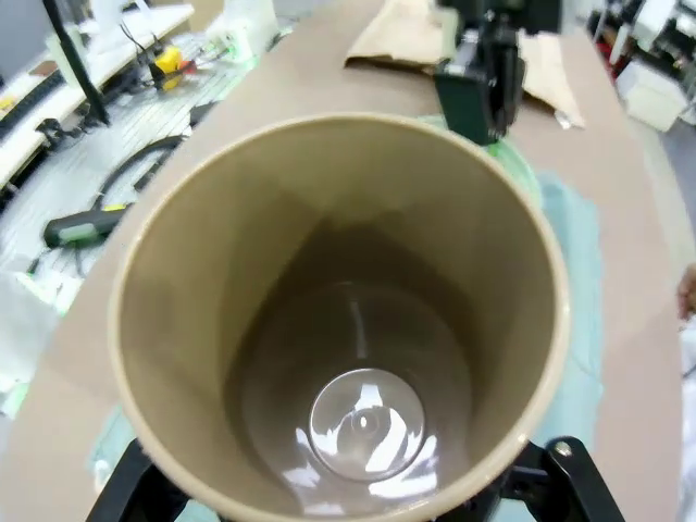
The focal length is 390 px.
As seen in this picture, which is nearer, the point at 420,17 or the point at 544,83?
the point at 544,83

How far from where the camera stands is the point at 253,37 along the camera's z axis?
2.514ft

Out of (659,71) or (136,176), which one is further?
(659,71)

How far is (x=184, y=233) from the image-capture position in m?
0.099

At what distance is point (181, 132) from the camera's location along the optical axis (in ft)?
2.251

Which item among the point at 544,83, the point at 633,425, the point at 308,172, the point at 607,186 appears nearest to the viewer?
the point at 308,172

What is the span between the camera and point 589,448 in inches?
9.68

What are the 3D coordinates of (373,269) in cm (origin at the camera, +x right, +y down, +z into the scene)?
(0.8, -0.2, 14.0)

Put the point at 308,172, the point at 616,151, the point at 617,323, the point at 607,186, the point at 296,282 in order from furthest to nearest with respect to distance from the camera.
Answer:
1. the point at 616,151
2. the point at 607,186
3. the point at 617,323
4. the point at 296,282
5. the point at 308,172

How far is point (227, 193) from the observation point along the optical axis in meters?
0.105

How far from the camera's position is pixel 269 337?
0.141 meters

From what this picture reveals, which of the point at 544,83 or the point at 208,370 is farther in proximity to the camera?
the point at 544,83

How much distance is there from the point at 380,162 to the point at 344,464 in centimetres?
11.2

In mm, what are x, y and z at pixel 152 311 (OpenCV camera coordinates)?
(-50, 10, 91)

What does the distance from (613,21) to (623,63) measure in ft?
1.932

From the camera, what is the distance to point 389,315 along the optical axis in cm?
14.9

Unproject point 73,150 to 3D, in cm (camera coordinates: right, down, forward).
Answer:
(-61.0, -27.1, 68.7)

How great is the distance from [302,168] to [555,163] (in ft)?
1.354

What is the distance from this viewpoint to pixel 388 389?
154 millimetres

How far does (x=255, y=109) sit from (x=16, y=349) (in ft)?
1.498

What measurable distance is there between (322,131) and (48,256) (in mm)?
663

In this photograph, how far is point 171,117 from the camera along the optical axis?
0.718 m

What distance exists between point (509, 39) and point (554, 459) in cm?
22.3
